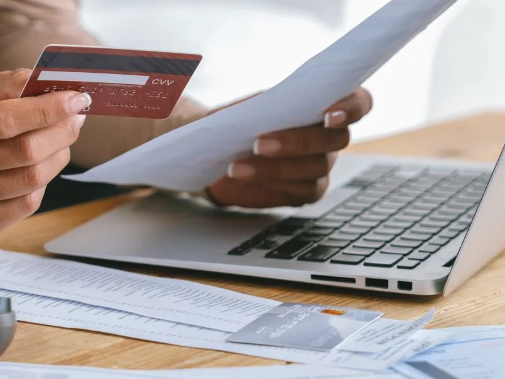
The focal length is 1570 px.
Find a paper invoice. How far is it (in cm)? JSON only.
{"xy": [164, 309], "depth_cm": 82.9}
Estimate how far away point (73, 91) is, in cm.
82.6
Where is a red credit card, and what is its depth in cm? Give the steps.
Position in the image: (113, 78)
Edges: (32, 71), (186, 83)
Size in pixels = √((186 − 32)² + (83 − 71)²) = 154 px
True size ≈ 8.0 cm
Distance from the camera = focal length × true size ÷ size in pixels = 1570 × 8.0 ÷ 154 = 81.6 cm
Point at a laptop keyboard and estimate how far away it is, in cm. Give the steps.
Position in the image: (381, 219)
Edges: (228, 251), (483, 191)
Size in pixels = √((483 − 228)² + (251 − 191)²) = 262 px
True size ≈ 16.4 cm
Distance from the camera = focal length × true size ÷ size in pixels = 1570 × 16.4 ÷ 262 = 98.3 cm
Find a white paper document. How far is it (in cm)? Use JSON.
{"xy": [305, 85], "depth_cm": 88.4}
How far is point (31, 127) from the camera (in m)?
0.837
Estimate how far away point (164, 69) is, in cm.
80.8
